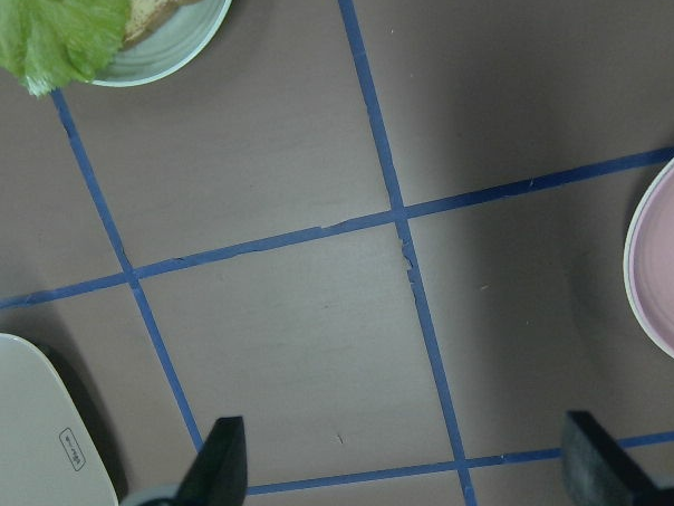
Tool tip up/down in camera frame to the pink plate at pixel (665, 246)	up
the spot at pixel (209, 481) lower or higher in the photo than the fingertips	lower
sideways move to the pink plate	right 21 centimetres
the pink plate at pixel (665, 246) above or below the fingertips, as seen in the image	above
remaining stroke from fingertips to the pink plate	22 centimetres
